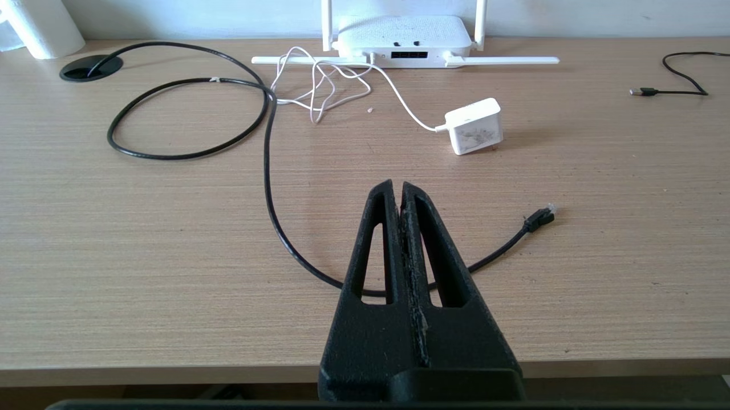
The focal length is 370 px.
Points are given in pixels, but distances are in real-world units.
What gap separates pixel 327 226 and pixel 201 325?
0.441ft

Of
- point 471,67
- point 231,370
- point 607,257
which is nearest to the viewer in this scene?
point 231,370

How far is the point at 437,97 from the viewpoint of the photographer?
48.9 cm

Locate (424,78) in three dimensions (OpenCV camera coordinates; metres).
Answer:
(0.085, -0.185, 0.517)

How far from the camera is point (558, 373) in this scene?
284mm

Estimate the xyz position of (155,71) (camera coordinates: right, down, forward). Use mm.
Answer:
(-293, -199, 525)

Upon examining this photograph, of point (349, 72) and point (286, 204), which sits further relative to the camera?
point (349, 72)

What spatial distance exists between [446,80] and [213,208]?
35.1 centimetres

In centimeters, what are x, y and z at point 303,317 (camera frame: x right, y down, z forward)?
(-4.8, 8.4, 29.6)

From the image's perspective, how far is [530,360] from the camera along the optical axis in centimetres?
27.8

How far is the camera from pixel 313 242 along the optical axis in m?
0.341

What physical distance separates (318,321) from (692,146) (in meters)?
0.472

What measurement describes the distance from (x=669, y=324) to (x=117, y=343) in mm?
429

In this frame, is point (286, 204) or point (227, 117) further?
point (227, 117)

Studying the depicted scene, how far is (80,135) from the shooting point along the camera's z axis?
432mm

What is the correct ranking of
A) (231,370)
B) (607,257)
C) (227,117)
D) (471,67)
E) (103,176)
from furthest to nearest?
(471,67) → (227,117) → (103,176) → (607,257) → (231,370)

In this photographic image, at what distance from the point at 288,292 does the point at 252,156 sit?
177 millimetres

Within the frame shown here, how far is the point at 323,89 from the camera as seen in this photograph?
1.645 ft

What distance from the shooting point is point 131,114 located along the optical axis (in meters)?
0.460

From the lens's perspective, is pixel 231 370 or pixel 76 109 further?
pixel 76 109

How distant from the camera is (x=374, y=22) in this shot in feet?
1.855

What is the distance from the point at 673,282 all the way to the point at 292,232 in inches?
13.25

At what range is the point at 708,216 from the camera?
362mm
